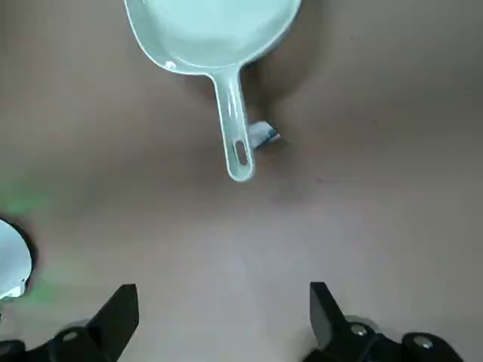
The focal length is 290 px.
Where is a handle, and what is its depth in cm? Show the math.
Location: (240, 165)
Endpoints: (224, 69), (242, 181)
Span in the image = √((242 - 224)² + (181 - 69)²) = 113 px
Real span ≈ 12.6 cm
Depth = focal length × real span / span in the image = 290 × 12.6 / 113 = 32.3 cm
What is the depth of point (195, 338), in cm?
50.4
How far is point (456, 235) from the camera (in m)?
0.365
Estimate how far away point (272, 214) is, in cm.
41.8
